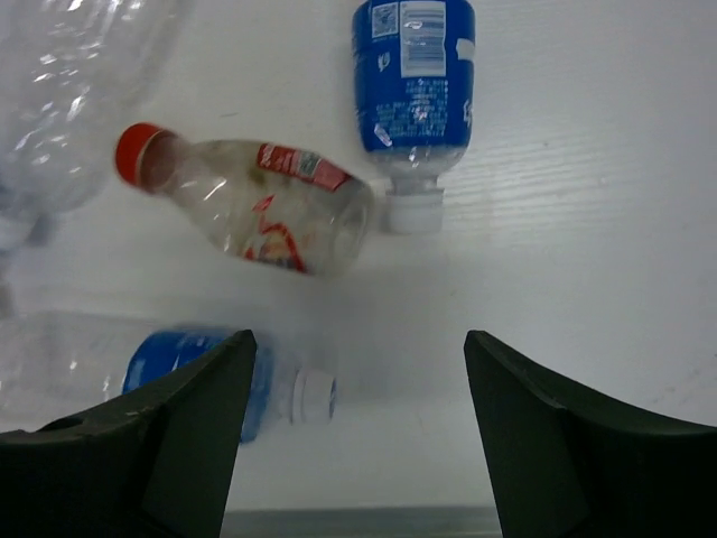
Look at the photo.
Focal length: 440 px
Does nudging the red cap at (136, 139) on its right side, as the camera sees it, move it farther or closer, relative to the bottle at (272, 204)?
Answer: farther
Does the red cap at (136, 139) sit sideways between the bottle at (272, 204) and the image's right edge?
Answer: no
